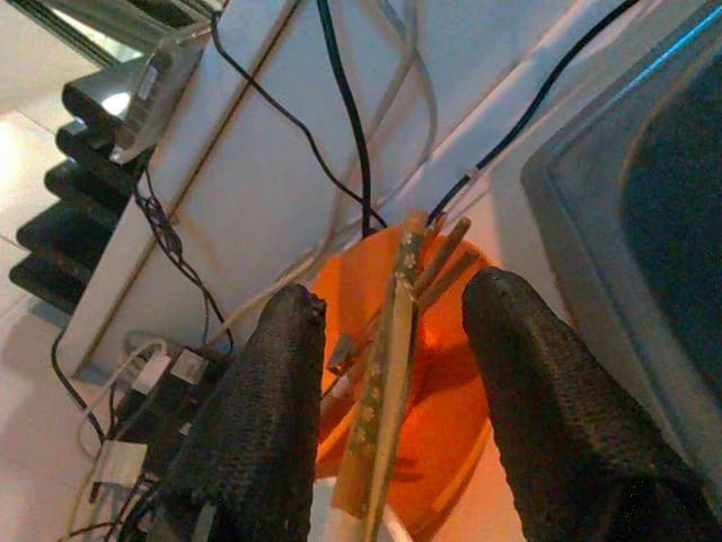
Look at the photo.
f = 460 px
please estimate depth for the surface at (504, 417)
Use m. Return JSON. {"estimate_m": 0.081}
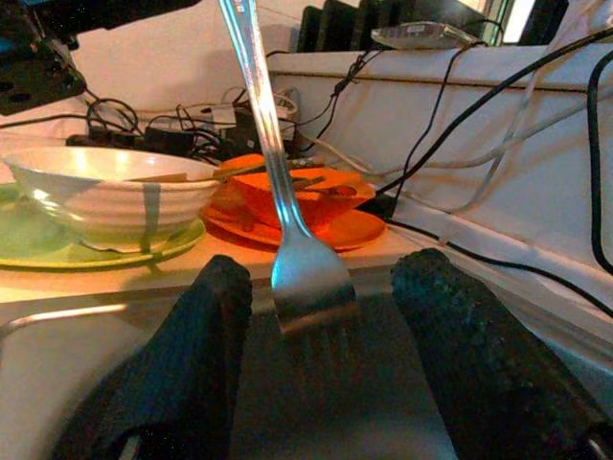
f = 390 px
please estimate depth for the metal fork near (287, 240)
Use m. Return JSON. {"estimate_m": 0.119}
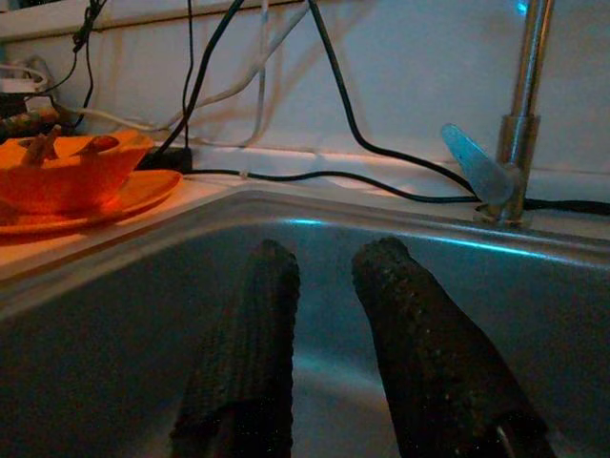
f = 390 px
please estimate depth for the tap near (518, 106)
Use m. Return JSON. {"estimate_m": 0.277}
